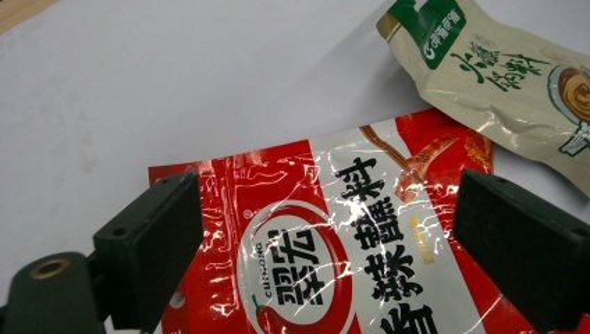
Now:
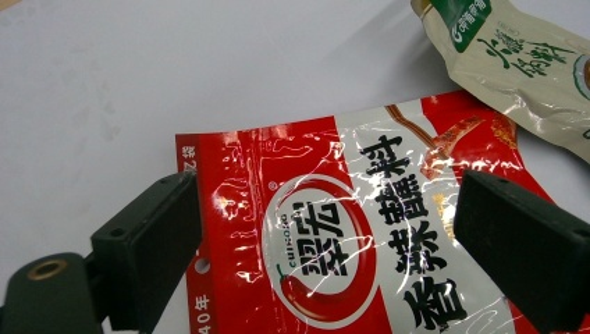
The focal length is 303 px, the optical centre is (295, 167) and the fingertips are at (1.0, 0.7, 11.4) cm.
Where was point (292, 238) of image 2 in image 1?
[268, 267]
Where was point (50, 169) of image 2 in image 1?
[29, 204]
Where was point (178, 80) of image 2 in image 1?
[154, 108]
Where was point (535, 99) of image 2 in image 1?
[508, 115]
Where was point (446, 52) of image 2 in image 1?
[416, 72]
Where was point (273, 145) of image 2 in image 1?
[247, 172]
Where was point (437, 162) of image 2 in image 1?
[411, 184]
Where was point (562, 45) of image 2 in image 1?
[538, 56]
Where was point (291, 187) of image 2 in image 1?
[266, 214]
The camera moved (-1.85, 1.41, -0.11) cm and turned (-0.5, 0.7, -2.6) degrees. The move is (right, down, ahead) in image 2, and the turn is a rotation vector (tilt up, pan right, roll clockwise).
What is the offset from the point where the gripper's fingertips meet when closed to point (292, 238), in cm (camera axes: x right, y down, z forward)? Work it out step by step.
Same point in image 1: (268, 267)
Lens distortion: small
With the camera's turn undone = (268, 267) rotated by (0.5, -0.7, 2.6) degrees = (260, 263)
Parallax in x = 260 - 292 = -32 px
Pixels from centre = 260 - 295 = -35 px
Depth = (focal length * move right - pixels from centre * move ahead) / parallax = (303 * (-1.85) - (-35) * (-0.11)) / (-32) = (-560.55 - 3.85) / (-32) = -564.4 / (-32) = 17.6 cm
Right of the camera = (x - centre x) * depth / focal length = (292 - 295) * 17.6 / 303 = -0.2 cm
Down from the camera = (y - centre y) * depth / focal length = (238 - 167) * 17.6 / 303 = 4.1 cm
Offset = (right, down, depth) - fingertips = (-0.2, 4.1, 17.6) - (1.0, 0.7, 11.4) = (-1.2, 3.4, 6.2) cm
Is that point where the fingertips would close? no
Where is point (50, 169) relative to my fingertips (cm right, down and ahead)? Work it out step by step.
Same point in image 1: (29, 204)
Lens distortion: small
With the camera's turn undone = (29, 204) rotated by (0.5, -0.7, 2.6) degrees = (21, 189)
Parallax in x = 21 - 50 = -29 px
Pixels from centre = 21 - 295 = -274 px
Depth = (focal length * move right - pixels from centre * move ahead) / parallax = (303 * (-1.85) - (-274) * (-0.11)) / (-29) = (-560.55 - 30.14) / (-29) = -590.69 / (-29) = 20.4 cm
Right of the camera: about -16.7 cm
Down from the camera: about 0.1 cm
Offset = (right, down, depth) - fingertips = (-16.7, 0.1, 20.4) - (1.0, 0.7, 11.4) = (-17.7, -0.6, 9.0) cm
Is that point where the fingertips would close? no
